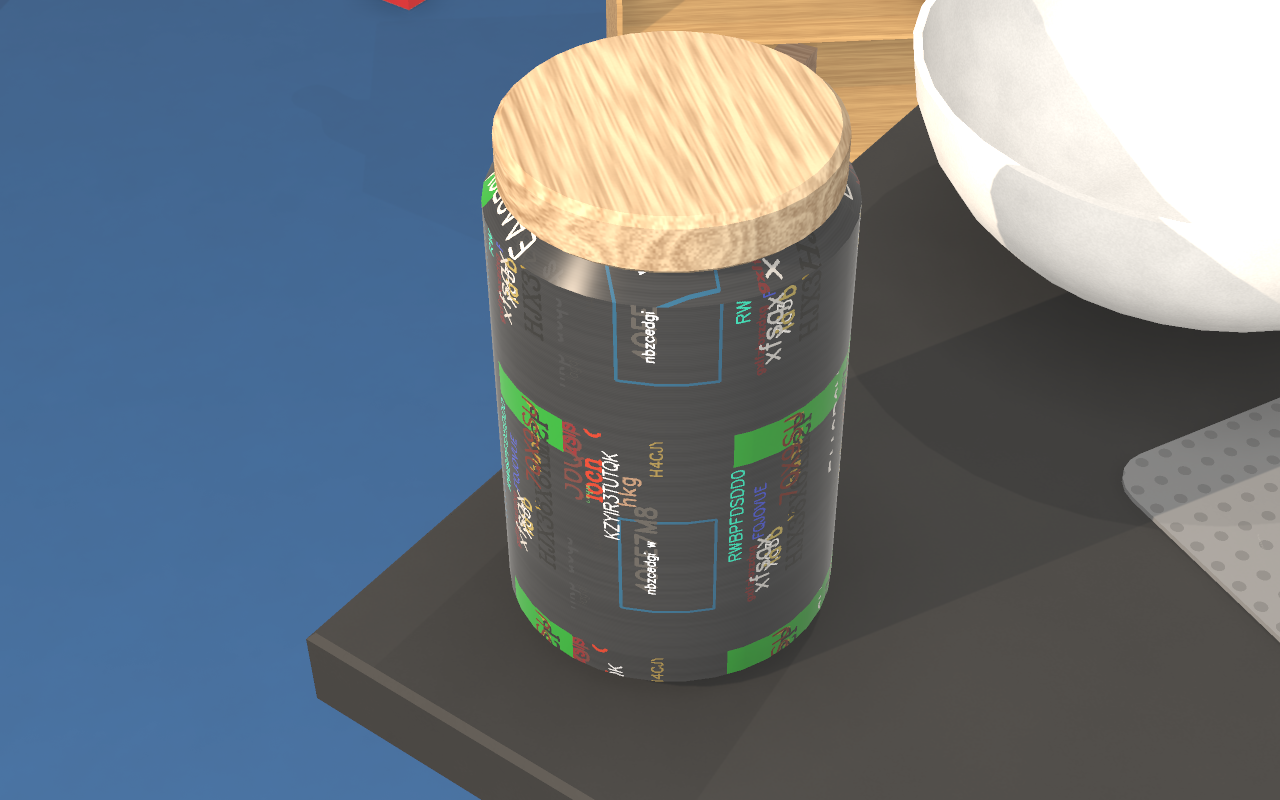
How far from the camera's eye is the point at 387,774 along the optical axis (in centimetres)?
148.4

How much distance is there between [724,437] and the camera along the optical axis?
1.403ft

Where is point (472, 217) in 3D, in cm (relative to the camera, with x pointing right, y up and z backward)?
(-18.5, 20.1, -206.1)

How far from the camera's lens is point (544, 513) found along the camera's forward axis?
1.507ft

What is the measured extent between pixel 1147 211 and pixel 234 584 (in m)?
1.157

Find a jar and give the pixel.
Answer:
(671, 346)

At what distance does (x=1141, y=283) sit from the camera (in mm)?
542

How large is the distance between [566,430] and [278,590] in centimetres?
125.0

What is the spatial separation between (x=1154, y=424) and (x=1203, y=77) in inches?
6.71

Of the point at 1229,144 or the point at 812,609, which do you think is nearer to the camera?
the point at 812,609

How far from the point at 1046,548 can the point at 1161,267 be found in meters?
0.087

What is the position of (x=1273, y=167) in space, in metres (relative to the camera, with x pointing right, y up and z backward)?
(0.222, 0.081, -0.654)

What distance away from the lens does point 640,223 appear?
392 mm

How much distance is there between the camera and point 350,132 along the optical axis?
2194 millimetres

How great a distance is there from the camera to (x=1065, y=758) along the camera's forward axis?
46.8cm

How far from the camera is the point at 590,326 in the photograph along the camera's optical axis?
0.409 m

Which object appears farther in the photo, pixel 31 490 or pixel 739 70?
pixel 31 490

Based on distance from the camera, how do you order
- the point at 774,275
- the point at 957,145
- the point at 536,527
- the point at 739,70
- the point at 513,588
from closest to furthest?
the point at 774,275
the point at 739,70
the point at 536,527
the point at 513,588
the point at 957,145
